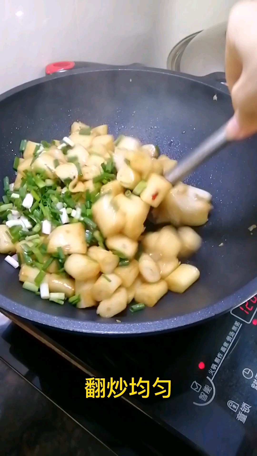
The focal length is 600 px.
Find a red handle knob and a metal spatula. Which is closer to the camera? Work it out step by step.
Red handle knob: pixel (59, 67), depth ~ 83.4 cm
Metal spatula: pixel (198, 156), depth ~ 68.7 cm
Depths: 68.7 < 83.4
Answer: metal spatula
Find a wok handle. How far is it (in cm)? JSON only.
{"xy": [81, 65], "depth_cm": 85.3}
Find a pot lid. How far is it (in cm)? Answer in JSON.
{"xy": [200, 52], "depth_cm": 97.9}
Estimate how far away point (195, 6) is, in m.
0.923
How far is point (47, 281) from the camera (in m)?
0.678
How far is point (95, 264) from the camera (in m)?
0.673
